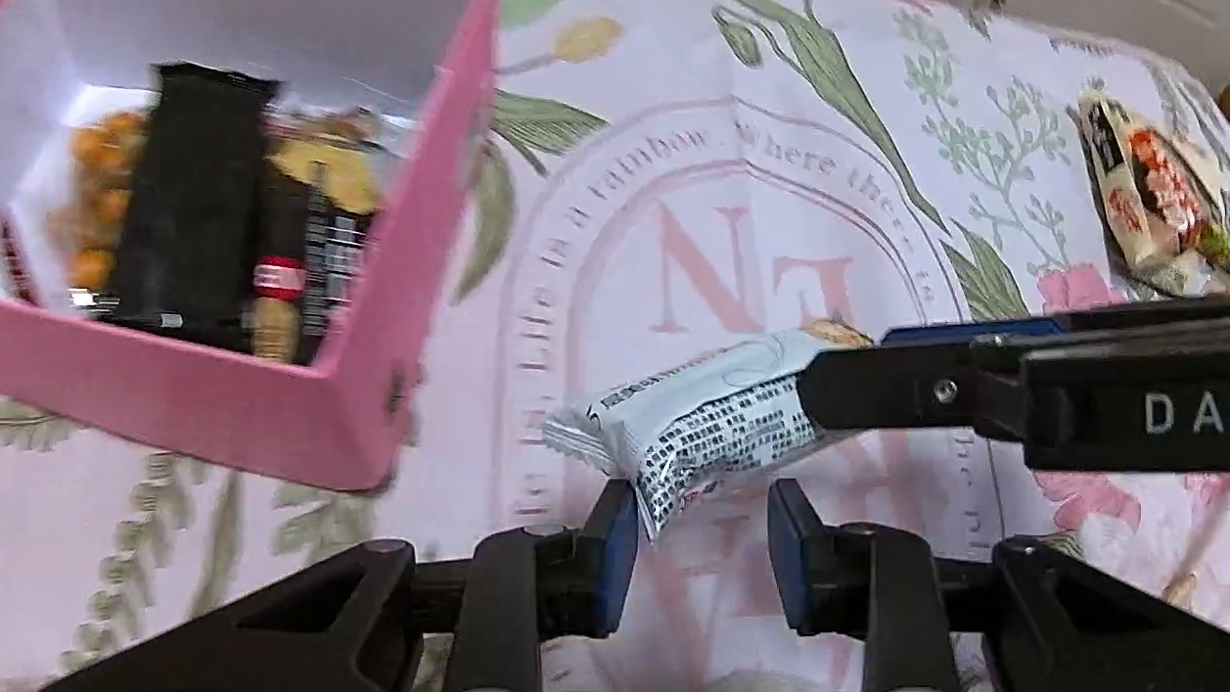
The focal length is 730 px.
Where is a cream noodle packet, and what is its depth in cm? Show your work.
Location: (722, 416)
Edges: (691, 361), (753, 473)
Span in the image = sqrt((753 - 691)^2 + (473 - 361)^2) = 128 px
Real span ≈ 2.9 cm
Distance from the camera = focal length * real span / span in the image = 730 * 2.9 / 128 = 16.5 cm
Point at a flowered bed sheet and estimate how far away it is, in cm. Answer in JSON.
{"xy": [722, 152], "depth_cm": 39.4}
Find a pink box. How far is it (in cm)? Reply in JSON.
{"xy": [380, 27], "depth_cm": 31.2}
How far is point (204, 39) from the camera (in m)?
0.304
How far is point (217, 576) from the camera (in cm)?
23.1
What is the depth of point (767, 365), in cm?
16.6
